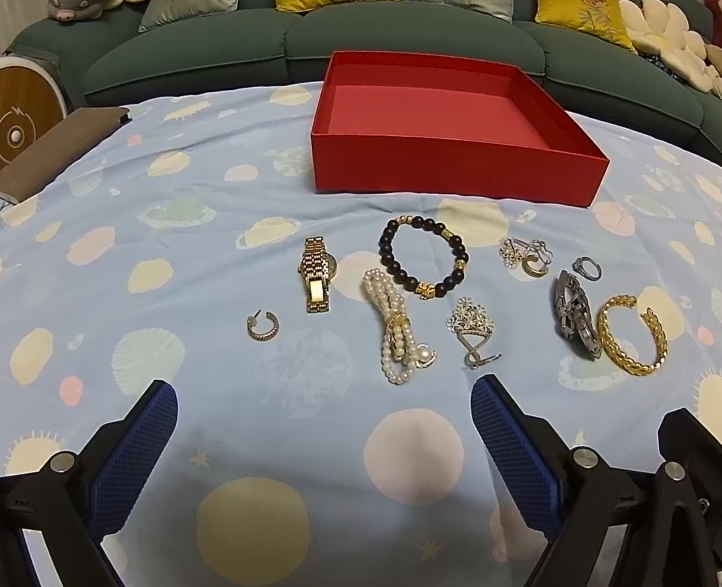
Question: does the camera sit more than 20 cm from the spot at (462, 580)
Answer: no

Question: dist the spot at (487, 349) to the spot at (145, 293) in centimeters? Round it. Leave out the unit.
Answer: 21

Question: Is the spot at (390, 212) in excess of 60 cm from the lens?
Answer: no

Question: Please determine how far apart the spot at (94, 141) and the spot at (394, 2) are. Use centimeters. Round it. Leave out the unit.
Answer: 104

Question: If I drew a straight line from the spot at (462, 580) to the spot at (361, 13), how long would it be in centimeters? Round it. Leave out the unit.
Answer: 115

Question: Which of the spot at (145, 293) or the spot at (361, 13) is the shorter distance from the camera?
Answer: spot at (145, 293)

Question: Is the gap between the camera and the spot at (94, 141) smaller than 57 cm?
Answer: yes

